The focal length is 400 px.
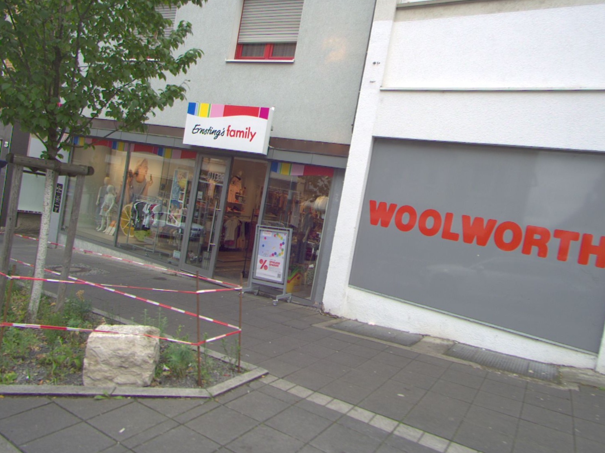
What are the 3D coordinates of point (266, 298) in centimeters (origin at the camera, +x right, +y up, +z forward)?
(-67, -130, 755)

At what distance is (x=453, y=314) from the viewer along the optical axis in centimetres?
575

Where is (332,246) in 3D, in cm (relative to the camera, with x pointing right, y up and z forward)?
(52, -33, 705)

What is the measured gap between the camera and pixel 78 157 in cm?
1107

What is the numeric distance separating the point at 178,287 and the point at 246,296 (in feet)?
4.31

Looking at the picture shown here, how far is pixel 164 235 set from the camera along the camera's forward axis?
1033 cm

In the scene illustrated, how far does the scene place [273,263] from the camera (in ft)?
24.1

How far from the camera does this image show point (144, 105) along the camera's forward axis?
4436 millimetres

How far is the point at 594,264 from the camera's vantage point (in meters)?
4.92

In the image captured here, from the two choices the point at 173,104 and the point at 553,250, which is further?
the point at 553,250

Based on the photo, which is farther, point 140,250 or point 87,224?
point 87,224

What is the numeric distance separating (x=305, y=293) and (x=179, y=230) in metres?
3.71

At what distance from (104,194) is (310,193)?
9.37 metres

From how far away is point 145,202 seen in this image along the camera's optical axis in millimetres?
10328

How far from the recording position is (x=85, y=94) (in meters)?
4.76

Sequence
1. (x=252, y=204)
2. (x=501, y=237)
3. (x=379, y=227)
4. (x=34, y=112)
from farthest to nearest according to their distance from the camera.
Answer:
(x=252, y=204) → (x=379, y=227) → (x=501, y=237) → (x=34, y=112)

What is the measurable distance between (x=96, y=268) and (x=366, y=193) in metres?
6.06

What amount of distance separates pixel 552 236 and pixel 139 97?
210 inches

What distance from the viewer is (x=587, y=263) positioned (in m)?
4.97

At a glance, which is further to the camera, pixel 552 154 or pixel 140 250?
pixel 140 250

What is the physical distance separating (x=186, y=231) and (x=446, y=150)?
5520 millimetres

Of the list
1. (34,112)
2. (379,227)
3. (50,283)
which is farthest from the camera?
(50,283)

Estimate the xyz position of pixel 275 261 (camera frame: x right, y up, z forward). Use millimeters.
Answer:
(-483, -609, 7304)
